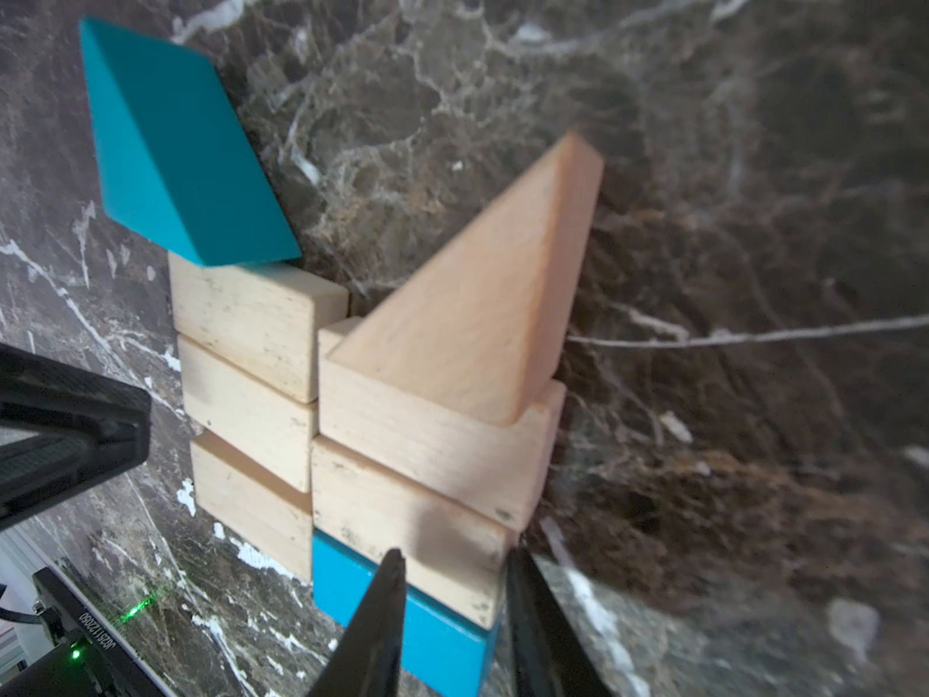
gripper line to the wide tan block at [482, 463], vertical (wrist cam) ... 0.029 m up
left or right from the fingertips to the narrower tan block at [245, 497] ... Left
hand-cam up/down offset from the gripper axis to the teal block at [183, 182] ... 0.080 m up
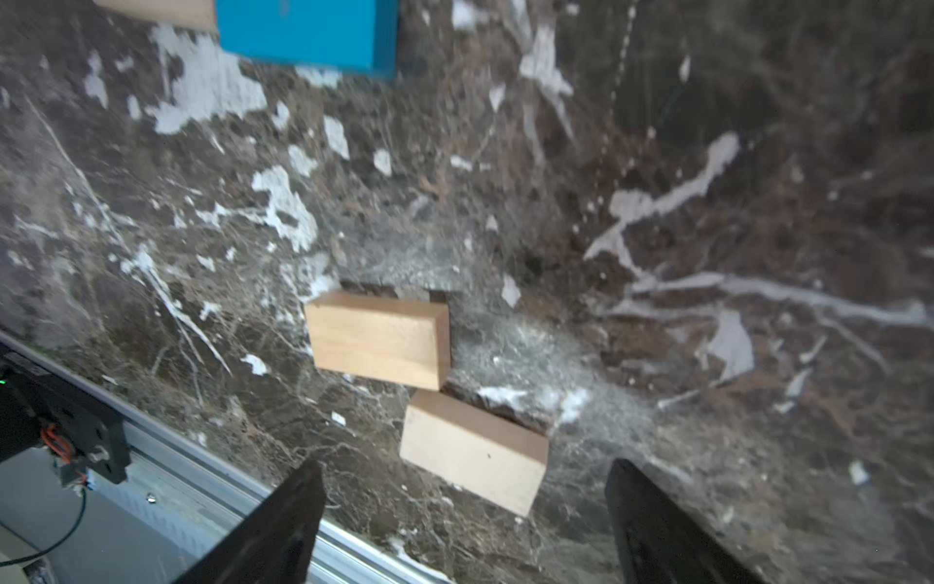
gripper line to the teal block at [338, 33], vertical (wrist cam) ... 0.109 m up
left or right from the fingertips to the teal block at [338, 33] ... Left
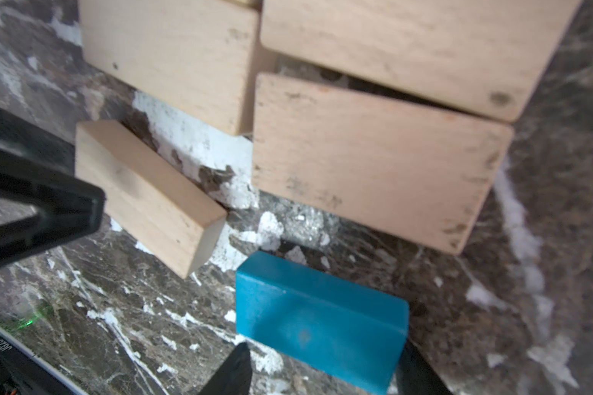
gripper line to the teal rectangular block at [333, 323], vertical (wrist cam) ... 0.020 m up
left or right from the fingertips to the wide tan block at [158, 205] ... Left
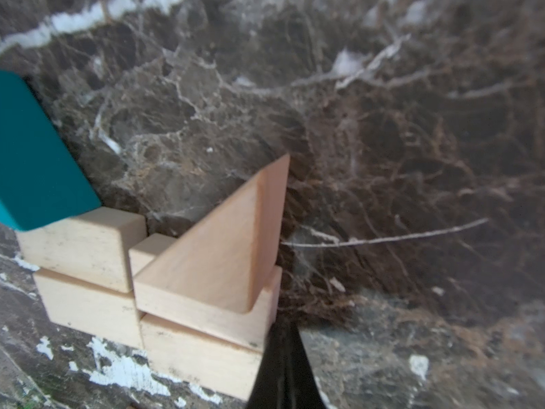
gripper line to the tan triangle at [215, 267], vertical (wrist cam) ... 0.046 m up
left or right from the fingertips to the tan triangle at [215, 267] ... Left
